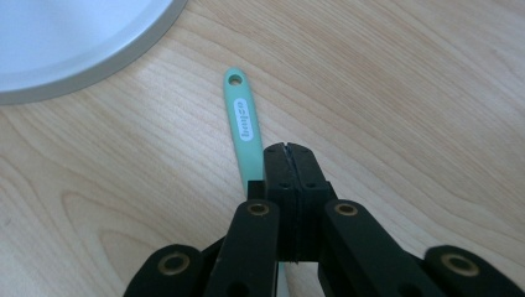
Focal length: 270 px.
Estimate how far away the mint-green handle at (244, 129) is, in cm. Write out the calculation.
Actual span ≈ 1.4 cm
Edge pixels: (232, 132), (258, 127)
Apparent span = √((258 − 232)² + (132 − 127)²) = 26 px
Depth = focal length × actual span ÷ apparent span = 270 × 1.4 ÷ 26 = 14.5 cm
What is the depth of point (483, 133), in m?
0.15
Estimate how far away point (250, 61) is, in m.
0.16
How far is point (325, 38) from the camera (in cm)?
16.7
